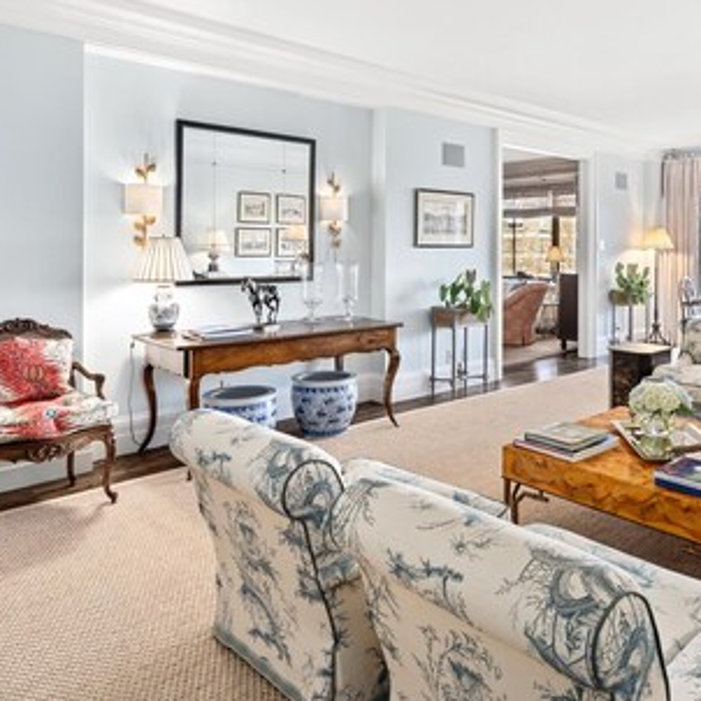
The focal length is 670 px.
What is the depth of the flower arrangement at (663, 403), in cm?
275.0
